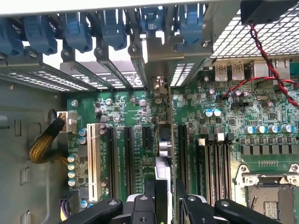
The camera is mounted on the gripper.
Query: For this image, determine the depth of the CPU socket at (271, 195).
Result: Roughly 20.4 centimetres.
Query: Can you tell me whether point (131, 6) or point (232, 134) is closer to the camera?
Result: Point (131, 6), I think.
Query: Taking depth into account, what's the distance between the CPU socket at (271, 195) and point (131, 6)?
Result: ~23.8 centimetres
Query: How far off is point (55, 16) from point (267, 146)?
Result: The distance is about 22.8 centimetres.
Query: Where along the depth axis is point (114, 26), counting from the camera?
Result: Point (114, 26) sits about 9.4 centimetres away.
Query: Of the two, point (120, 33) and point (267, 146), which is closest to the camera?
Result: Point (120, 33) sits closer.
